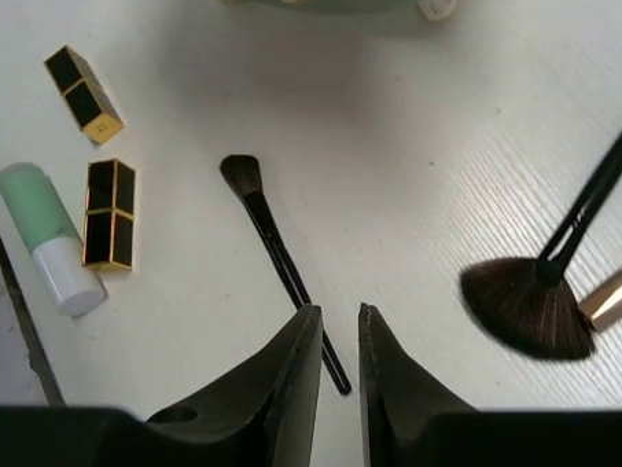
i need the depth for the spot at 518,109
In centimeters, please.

Its depth is about 32.4 centimeters.

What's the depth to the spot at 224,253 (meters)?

It's 0.361 meters away.

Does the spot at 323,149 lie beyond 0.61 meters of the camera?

No

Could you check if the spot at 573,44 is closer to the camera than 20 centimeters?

No

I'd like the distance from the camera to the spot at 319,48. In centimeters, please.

About 38.0 centimeters from the camera.

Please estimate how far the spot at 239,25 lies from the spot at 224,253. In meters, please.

Straight line: 0.172 meters.

